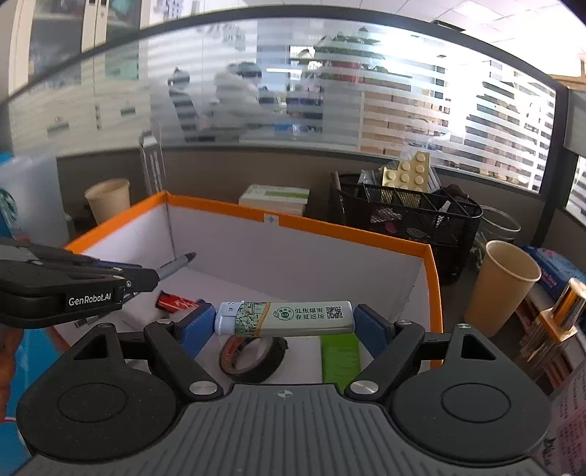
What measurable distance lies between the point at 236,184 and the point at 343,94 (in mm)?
210

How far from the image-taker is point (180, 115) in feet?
1.253

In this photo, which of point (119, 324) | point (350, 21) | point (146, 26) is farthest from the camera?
point (146, 26)

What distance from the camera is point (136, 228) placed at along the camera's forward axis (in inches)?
10.42

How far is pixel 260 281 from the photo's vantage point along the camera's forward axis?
290 millimetres

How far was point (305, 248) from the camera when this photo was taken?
245 millimetres

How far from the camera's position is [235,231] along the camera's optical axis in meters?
0.270

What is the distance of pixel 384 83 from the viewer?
310 mm

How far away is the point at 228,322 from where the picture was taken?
5.17 inches

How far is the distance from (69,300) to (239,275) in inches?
8.50

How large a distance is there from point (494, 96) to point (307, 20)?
0.979 feet

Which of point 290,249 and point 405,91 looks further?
point 405,91

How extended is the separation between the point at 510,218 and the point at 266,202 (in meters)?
0.385

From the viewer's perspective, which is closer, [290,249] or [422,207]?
[290,249]

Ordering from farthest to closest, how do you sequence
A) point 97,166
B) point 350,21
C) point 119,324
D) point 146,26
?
point 97,166 → point 146,26 → point 350,21 → point 119,324

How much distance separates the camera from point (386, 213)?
0.288 m

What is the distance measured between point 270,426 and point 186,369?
3.0cm

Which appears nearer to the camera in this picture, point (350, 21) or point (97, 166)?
point (350, 21)

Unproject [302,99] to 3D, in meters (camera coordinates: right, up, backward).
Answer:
(0.028, 0.202, -0.344)

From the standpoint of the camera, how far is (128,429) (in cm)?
3.8

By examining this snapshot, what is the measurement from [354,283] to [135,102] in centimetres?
44.5

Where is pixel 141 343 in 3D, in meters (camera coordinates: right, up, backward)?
(-0.048, -0.034, -0.079)

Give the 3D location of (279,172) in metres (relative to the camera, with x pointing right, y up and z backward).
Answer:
(-0.004, 0.105, -0.396)
